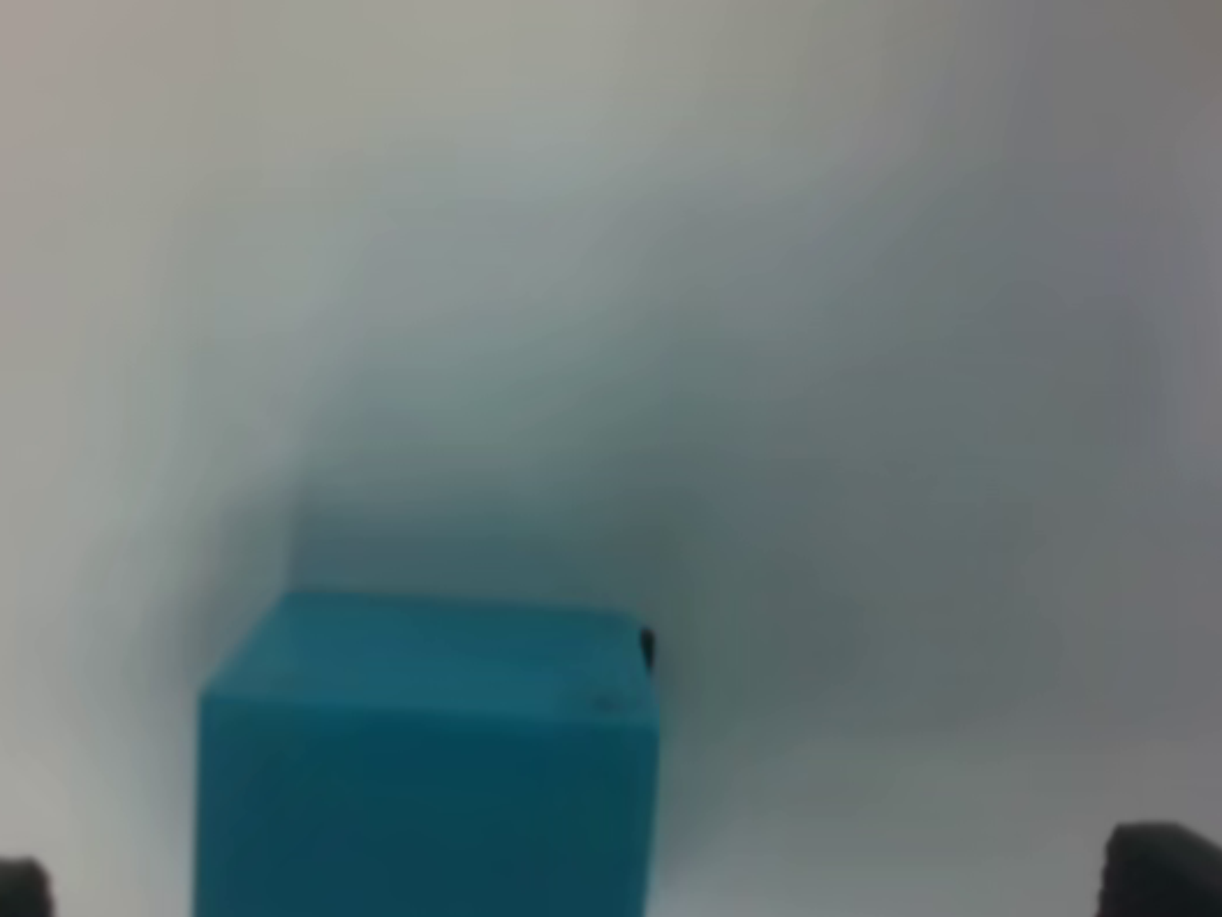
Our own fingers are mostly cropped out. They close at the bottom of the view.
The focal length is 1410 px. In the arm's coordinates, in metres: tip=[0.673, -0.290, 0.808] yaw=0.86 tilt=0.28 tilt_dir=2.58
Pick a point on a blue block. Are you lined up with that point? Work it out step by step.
Blue block: at (427, 774)
Where the gripper would land: (544, 883)
Gap right in the image: about -0.011 m
Gap up in the image: about 0.011 m
Image right, in the arm's axes = (cos(yaw), sin(yaw)) = (cos(0.86), sin(0.86)) = (0.652, 0.758)
Image up, in the arm's axes = (-sin(yaw), cos(yaw)) = (-0.758, 0.652)
Move = gap right * image right + gap up * image up = -0.011 * (0.652, 0.758) + 0.011 * (-0.758, 0.652) = (-0.016, -0.001) m
New position = tip + move = (0.673, -0.290) + (-0.016, -0.001) = (0.657, -0.291) m
Distance to move = sqrt((-0.016)^2 + (-0.001)^2) = 0.016 m
Lined up (within 0.02 m)? 0.016 < 0.02, so yes
